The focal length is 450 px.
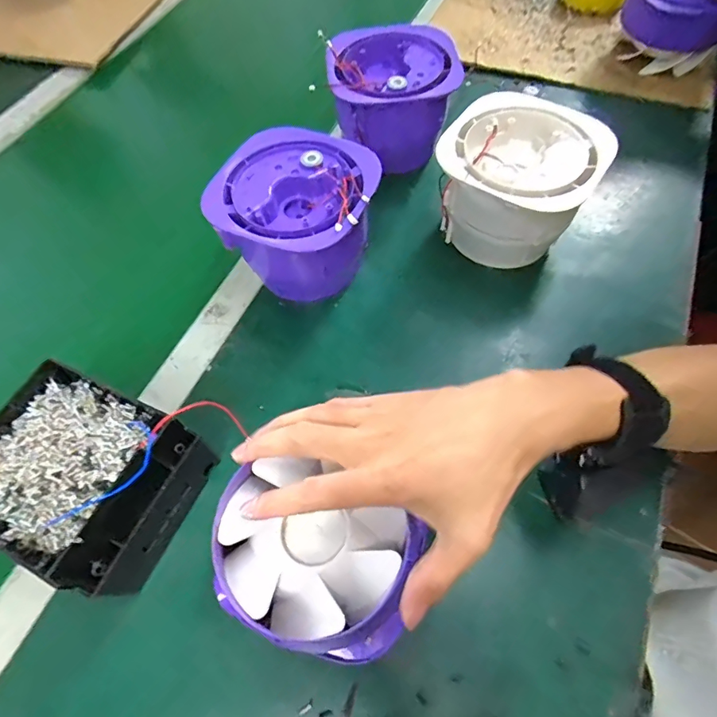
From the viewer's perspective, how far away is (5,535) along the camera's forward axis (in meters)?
0.294

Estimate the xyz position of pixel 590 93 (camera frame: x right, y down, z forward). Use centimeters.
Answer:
(30.0, -34.3, 57.6)

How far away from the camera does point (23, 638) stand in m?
0.312

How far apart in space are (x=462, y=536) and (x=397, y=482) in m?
0.043

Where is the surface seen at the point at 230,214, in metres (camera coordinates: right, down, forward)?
(-0.109, -0.124, 0.382)

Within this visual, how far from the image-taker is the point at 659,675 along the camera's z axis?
33.7 cm

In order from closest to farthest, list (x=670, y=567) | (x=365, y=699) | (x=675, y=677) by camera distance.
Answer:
(x=365, y=699) → (x=675, y=677) → (x=670, y=567)

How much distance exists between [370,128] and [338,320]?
0.222 meters

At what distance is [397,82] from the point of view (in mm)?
471

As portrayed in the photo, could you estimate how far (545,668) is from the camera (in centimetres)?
29.9

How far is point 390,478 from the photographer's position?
229mm

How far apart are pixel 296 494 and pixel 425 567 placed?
0.253 feet

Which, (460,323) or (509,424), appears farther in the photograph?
(460,323)

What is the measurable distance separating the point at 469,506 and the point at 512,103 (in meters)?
0.387

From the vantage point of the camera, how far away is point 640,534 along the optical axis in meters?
0.331

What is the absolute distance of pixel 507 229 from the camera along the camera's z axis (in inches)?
15.40

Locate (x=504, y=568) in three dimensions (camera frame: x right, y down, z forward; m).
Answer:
(0.106, 0.153, 0.325)

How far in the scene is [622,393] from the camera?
256 mm

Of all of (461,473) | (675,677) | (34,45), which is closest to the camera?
(461,473)

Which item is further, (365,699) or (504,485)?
(365,699)

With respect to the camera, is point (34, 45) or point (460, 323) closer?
point (460, 323)

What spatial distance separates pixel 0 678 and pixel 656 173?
73.1 centimetres

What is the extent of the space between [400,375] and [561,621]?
0.717 ft
